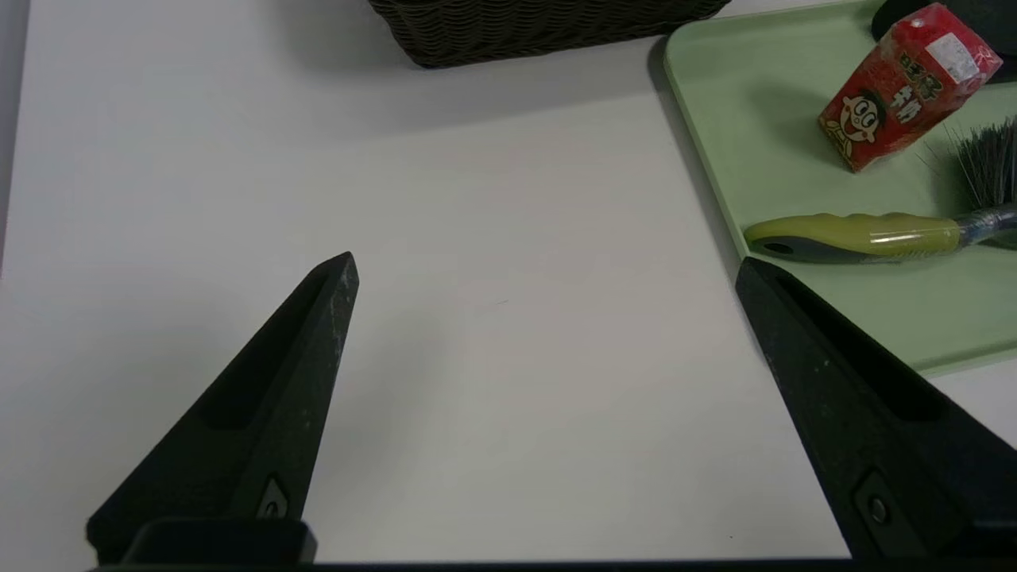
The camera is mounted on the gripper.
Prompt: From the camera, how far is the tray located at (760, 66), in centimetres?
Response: It's 36.7 cm away.

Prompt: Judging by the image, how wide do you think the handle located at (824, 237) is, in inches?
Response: The handle located at (824, 237): about 1.1 in.

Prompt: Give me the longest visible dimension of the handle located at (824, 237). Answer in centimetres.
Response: 11.6 cm.

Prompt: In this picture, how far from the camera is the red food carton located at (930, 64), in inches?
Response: I'd estimate 10.4 in.

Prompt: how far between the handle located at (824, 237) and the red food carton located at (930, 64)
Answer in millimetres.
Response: Close to 99 mm.

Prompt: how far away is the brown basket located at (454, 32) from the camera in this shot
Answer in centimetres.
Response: It's roughly 31.7 cm from the lens.

